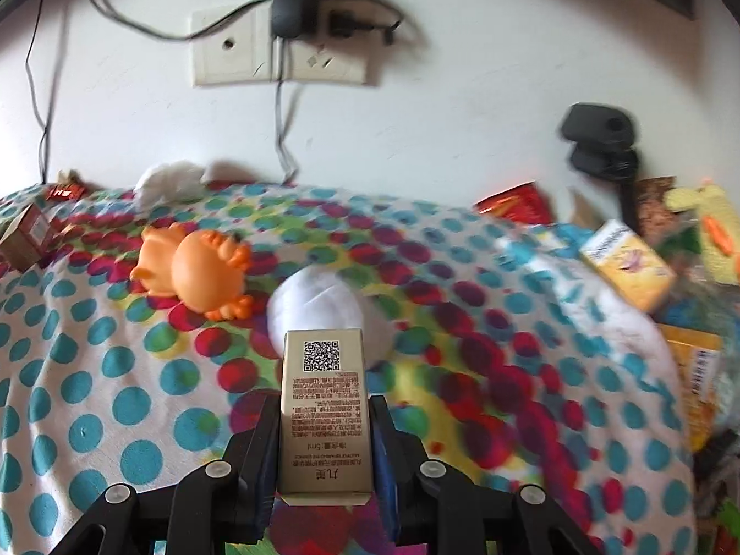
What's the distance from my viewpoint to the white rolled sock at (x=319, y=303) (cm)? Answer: About 16.0 centimeters
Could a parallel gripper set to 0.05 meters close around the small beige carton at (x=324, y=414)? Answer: Yes
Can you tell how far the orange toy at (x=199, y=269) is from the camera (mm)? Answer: About 183 millimeters
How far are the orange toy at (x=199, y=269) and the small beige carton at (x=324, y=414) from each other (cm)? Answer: About 12.1 centimeters
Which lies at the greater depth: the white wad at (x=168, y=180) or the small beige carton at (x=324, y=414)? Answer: The white wad
